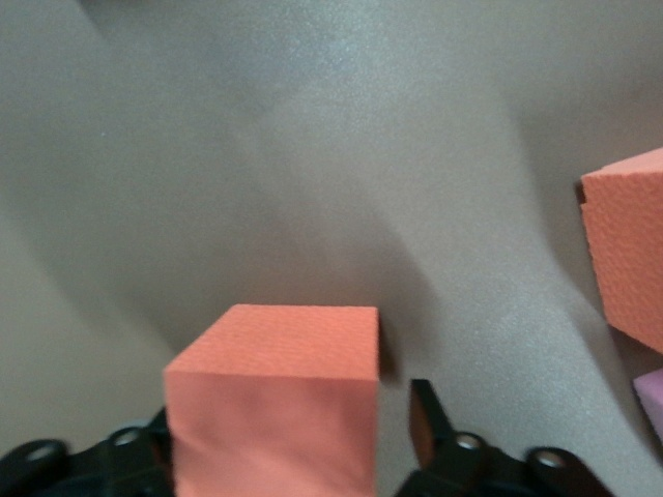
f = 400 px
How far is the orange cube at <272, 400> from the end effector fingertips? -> 2.4 inches
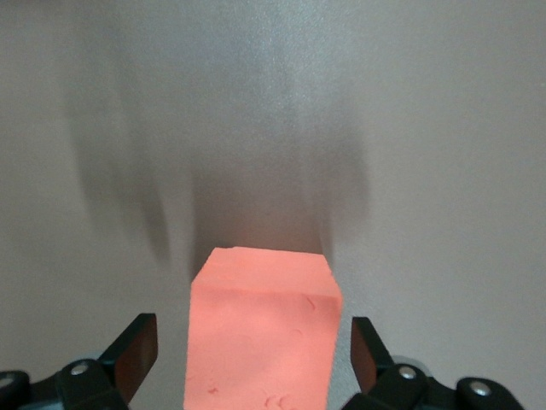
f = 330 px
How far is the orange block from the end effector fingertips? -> 1.2 inches
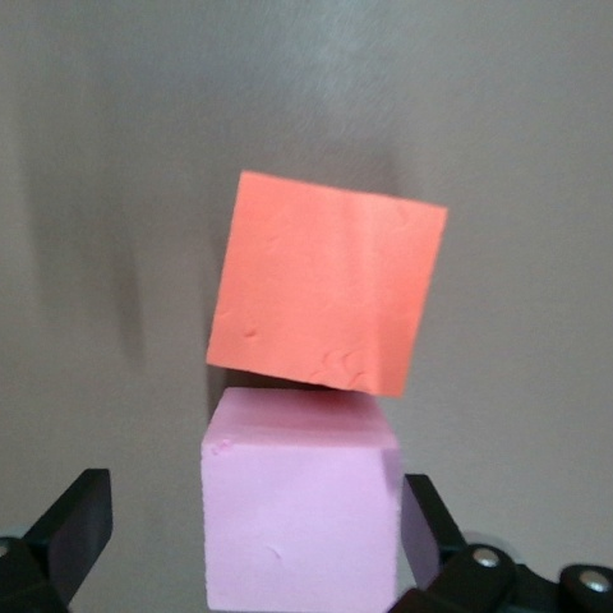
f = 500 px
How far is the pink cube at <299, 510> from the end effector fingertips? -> 0.6 inches
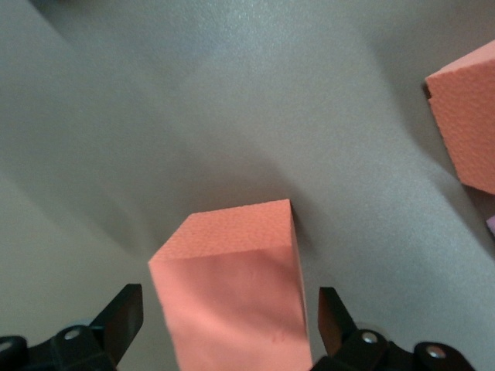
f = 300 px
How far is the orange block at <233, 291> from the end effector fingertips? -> 2.0 inches
